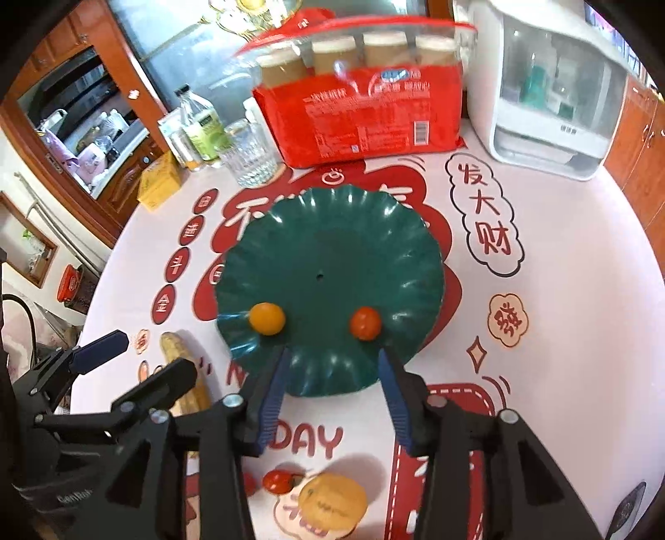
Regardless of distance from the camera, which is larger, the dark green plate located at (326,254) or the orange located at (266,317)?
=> the dark green plate
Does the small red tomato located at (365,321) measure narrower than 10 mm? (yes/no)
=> no
